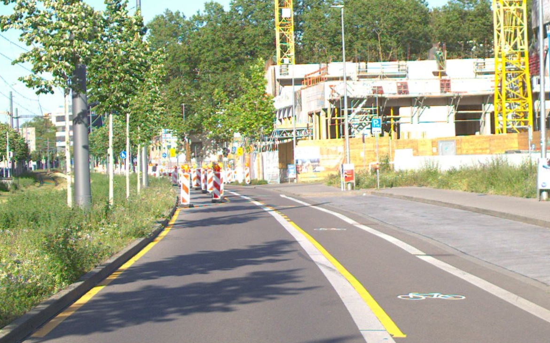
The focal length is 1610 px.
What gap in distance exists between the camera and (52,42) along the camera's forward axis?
3083 cm

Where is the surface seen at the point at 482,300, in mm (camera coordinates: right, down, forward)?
(2291, 1418, 17736)

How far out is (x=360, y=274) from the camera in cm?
2154

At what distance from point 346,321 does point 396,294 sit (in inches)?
118

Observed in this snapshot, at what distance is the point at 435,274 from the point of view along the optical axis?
70.8 ft

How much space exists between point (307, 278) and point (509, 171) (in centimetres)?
3804

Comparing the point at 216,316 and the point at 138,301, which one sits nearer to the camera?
the point at 216,316

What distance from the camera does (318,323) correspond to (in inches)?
600

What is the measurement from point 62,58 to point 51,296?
14885 millimetres

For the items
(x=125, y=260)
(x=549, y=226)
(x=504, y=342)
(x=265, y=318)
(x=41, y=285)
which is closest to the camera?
(x=504, y=342)

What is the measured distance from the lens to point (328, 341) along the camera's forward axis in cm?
1368

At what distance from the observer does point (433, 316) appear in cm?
1601

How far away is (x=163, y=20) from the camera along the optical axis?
44114mm

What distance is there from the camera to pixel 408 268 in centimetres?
2303

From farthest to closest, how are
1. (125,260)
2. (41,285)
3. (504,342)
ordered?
1. (125,260)
2. (41,285)
3. (504,342)

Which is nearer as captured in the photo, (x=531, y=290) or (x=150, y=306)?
(x=150, y=306)

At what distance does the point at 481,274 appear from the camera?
21.7m

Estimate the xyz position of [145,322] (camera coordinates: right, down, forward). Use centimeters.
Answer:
(-123, 143, 1531)

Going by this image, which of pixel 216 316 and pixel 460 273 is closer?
pixel 216 316

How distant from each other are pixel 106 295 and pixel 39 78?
45.2 ft

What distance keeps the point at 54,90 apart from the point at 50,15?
146 cm

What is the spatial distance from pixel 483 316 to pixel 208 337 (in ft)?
11.1

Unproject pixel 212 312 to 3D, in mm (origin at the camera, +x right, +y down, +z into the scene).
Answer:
(-631, 1425, 16356)
